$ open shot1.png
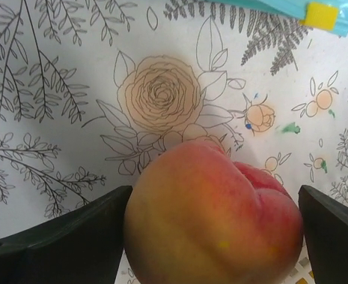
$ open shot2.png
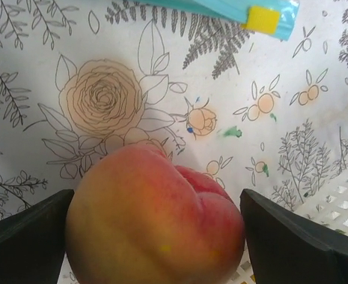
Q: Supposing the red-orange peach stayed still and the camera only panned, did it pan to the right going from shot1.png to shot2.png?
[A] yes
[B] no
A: [A] yes
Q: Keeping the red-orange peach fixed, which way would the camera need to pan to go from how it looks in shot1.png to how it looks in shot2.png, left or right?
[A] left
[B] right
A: [B] right
